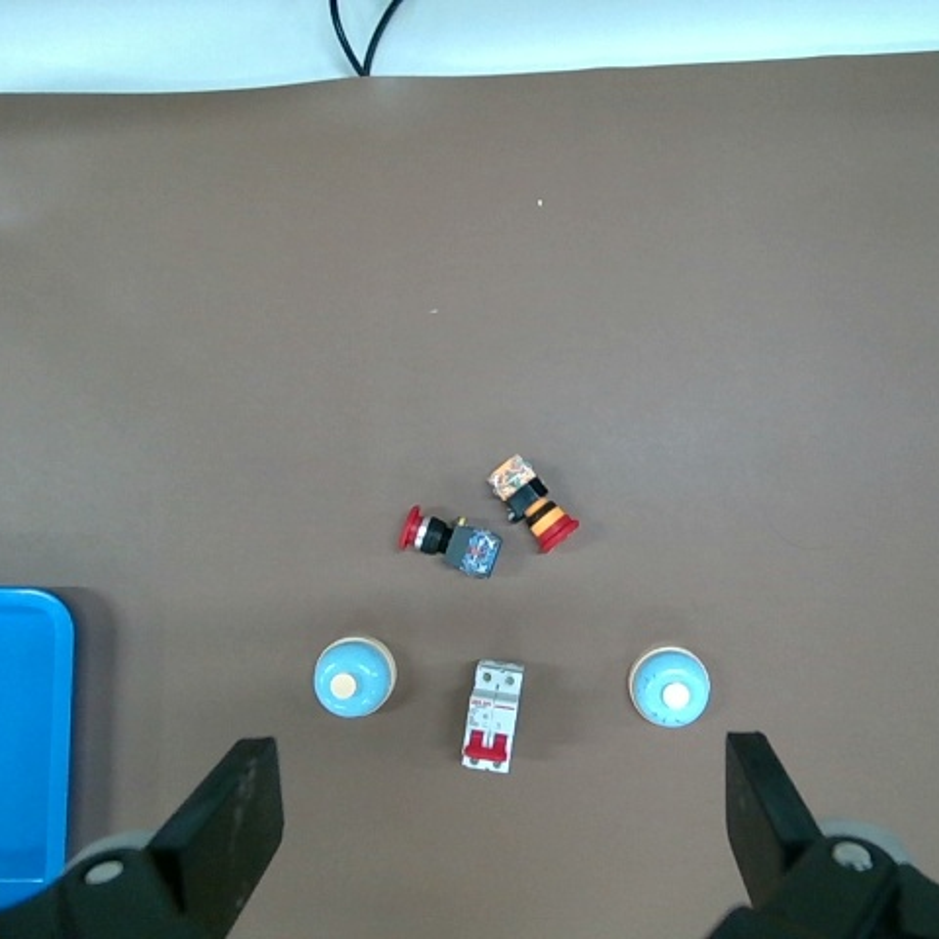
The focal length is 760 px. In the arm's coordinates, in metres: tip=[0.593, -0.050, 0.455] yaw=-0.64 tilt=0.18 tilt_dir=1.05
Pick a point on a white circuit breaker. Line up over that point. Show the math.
White circuit breaker: pixel (497, 679)
Spot straight below the gripper: (546, 578)
Error right in the picture ~ -0.038 m
Error up in the picture ~ -0.073 m
Picture right, in the arm's axes = (cos(yaw), sin(yaw)) = (cos(-0.64), sin(-0.64)) = (0.802, -0.597)
Picture up, in the arm's axes = (-sin(yaw), cos(yaw)) = (0.597, 0.802)
Move = error right * picture right + error up * picture up = -0.038 * (0.802, -0.597) + (-0.073) * (0.597, 0.802) = (-0.074, -0.036) m
Goal = tip + move = (0.593, -0.050) + (-0.074, -0.036) = (0.519, -0.086) m
Length of the move = sqrt((-0.074)**2 + (-0.036)**2) = 0.082 m
Lined up before the move (within 0.02 m)? 0.082 >= 0.02, so no
